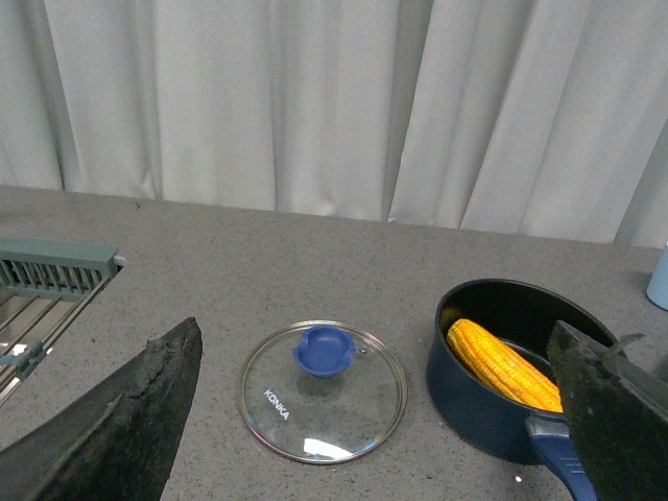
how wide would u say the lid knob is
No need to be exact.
0.05 m
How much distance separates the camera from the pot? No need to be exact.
0.46 m
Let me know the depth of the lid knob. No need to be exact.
0.41 m
